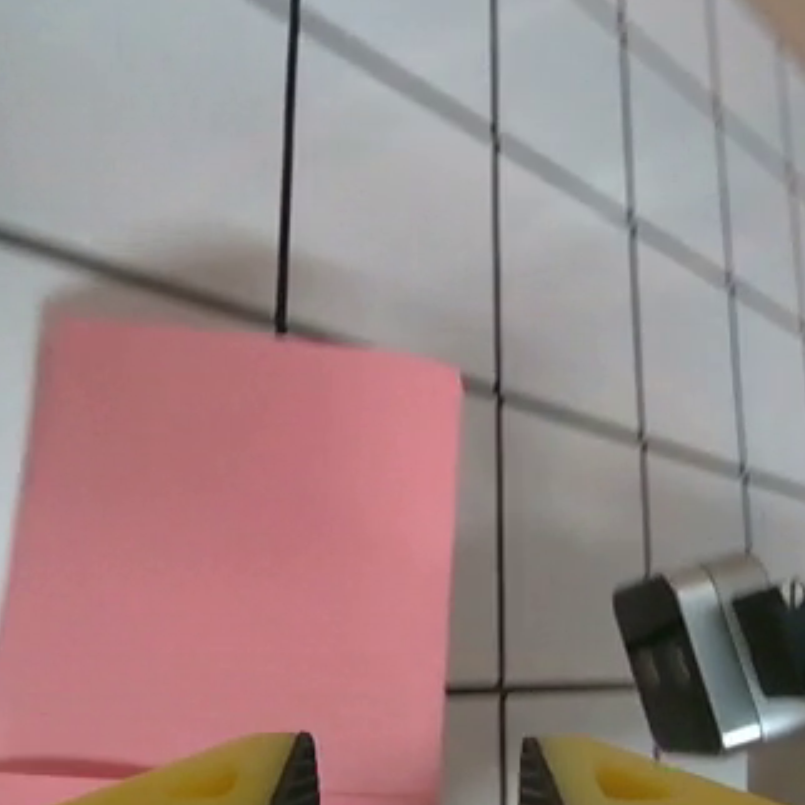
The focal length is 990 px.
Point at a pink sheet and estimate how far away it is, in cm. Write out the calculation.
Pixel: (236, 523)
Edge pixels: (5, 587), (446, 647)
Size in the image = sqrt((446 - 5)^2 + (647 - 587)^2) = 445 px
Physical size: about 9.9 cm
Distance = focal length * physical size / size in the image = 990 * 9.9 / 445 = 22.0 cm
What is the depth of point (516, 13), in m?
0.397
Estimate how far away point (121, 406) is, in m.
0.222
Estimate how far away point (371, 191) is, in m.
0.315
